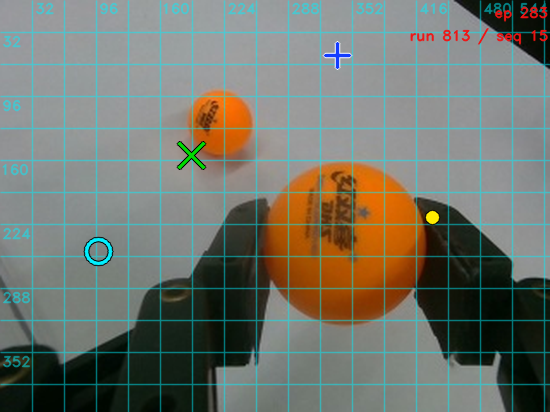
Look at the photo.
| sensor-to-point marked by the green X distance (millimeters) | 248 |
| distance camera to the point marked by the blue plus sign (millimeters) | 351 |
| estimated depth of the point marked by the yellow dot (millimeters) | 77 |
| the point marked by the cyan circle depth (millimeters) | 200 |
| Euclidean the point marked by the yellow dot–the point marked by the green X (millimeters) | 195 |
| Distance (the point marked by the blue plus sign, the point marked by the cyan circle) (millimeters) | 271 |
